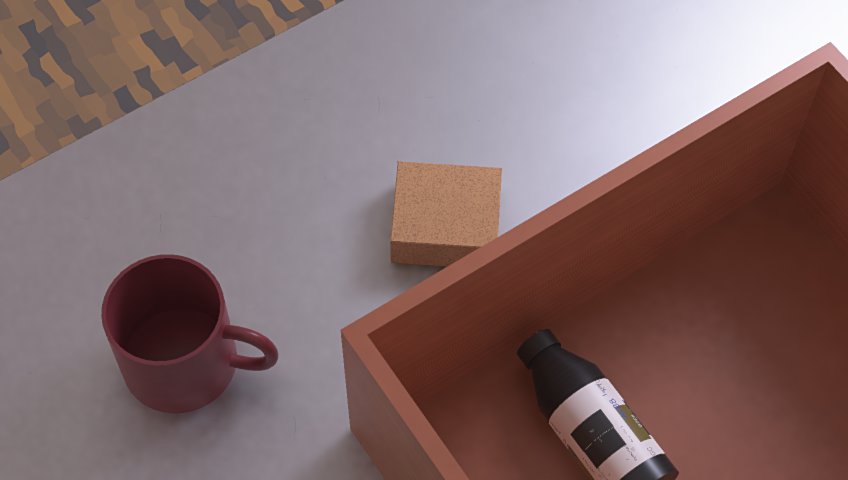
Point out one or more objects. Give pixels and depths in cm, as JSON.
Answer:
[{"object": "mug", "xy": [173, 326], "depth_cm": 119.9}]

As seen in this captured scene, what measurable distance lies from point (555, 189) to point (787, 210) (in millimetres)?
179

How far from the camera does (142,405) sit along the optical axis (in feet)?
3.850

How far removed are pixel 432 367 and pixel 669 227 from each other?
0.209 m

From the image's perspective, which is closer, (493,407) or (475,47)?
(493,407)

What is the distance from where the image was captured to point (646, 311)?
120.7 cm

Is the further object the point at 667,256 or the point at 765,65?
the point at 765,65

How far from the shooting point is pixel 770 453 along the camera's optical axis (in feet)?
3.789

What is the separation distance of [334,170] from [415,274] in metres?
0.111

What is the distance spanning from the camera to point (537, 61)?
1316 mm

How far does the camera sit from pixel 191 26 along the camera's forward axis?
2.452 m

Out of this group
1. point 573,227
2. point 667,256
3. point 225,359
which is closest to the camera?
point 573,227

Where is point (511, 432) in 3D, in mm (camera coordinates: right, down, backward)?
(63, 138, -1162)

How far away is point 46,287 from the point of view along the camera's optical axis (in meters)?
1.218

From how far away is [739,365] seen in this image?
118.7 centimetres

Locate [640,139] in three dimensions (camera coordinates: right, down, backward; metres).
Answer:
(0.171, -0.080, -1.281)

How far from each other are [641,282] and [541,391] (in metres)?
0.138

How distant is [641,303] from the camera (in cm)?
121.0
